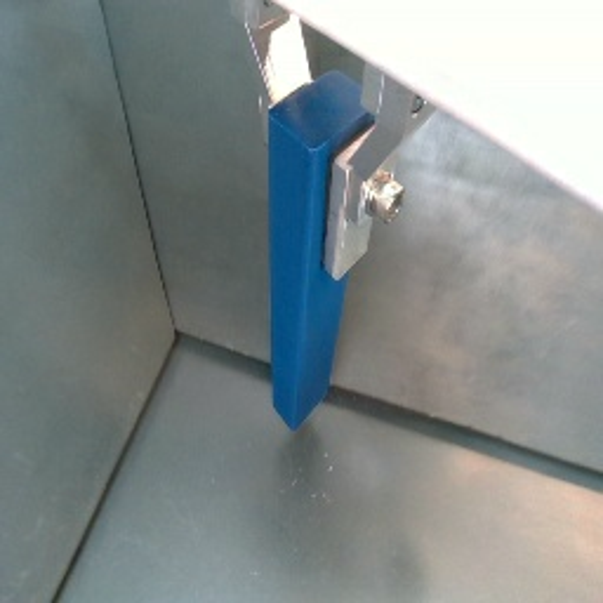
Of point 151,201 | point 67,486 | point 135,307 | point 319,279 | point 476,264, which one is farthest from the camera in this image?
point 151,201

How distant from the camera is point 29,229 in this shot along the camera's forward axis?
221 mm

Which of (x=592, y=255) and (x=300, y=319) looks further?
(x=592, y=255)

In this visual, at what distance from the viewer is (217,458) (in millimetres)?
245

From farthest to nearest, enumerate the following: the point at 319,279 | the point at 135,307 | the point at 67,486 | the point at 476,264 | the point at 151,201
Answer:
the point at 151,201 → the point at 135,307 → the point at 476,264 → the point at 67,486 → the point at 319,279

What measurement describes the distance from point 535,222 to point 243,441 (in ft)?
0.708

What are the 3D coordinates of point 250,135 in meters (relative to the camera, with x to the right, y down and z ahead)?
(-0.031, -0.091, 0.264)

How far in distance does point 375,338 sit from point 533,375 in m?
0.100

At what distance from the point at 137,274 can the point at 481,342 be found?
0.788 feet

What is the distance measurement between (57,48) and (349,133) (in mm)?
240

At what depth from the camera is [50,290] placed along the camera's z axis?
224 millimetres

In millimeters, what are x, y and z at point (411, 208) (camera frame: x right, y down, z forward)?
(77, -47, 243)

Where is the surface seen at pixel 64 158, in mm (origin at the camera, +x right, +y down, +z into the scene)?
(-153, -73, 243)

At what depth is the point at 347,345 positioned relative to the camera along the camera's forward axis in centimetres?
25.5

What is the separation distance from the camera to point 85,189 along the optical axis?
251 millimetres

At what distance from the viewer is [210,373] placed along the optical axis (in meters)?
0.277

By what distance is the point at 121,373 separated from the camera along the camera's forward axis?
0.247 metres

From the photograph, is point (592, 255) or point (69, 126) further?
point (69, 126)

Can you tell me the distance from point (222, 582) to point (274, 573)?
1.17 inches

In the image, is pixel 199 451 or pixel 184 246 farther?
pixel 184 246

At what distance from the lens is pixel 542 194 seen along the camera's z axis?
22.7cm

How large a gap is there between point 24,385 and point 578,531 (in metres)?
0.332

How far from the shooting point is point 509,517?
226 millimetres
